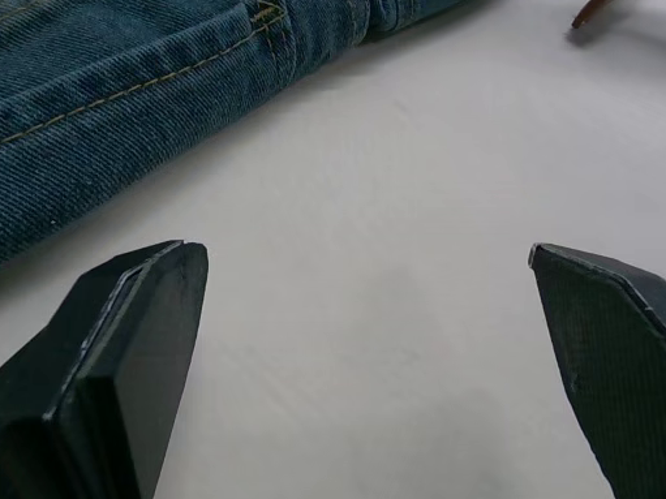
Which lies at a shorter distance from the camera: the spot at (x=584, y=420) or the spot at (x=329, y=357)?
spot at (x=584, y=420)
Which lies at a shorter distance from the camera: the spot at (x=389, y=73) or the spot at (x=250, y=57)?
spot at (x=250, y=57)
Which lies at a shorter distance from the camera: the spot at (x=72, y=308) or the spot at (x=73, y=5)?
spot at (x=72, y=308)
If I'm looking through this camera, how far away is the spot at (x=136, y=441)? Answer in meters. Leave out the unit.
0.064
The spot at (x=73, y=5) to the spot at (x=389, y=73), how far? Answer in meters. Leave out the unit.
0.124
